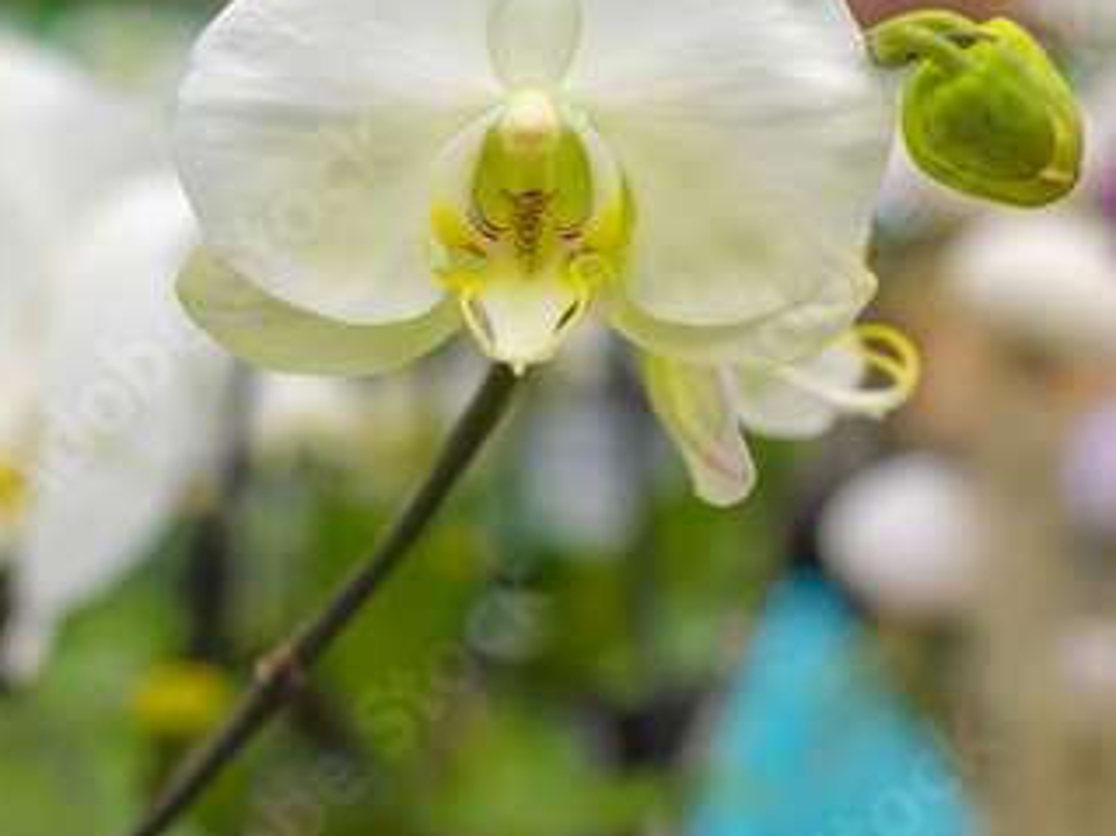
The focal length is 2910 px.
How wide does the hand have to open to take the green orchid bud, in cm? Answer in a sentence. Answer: It measures about 2.2 cm.
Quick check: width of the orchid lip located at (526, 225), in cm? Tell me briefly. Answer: About 2.7 cm, judging by the image.
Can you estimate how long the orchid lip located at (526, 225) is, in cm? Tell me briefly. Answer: Probably 4.0 cm.
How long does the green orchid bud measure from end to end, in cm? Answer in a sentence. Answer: It comes to about 3.2 cm.
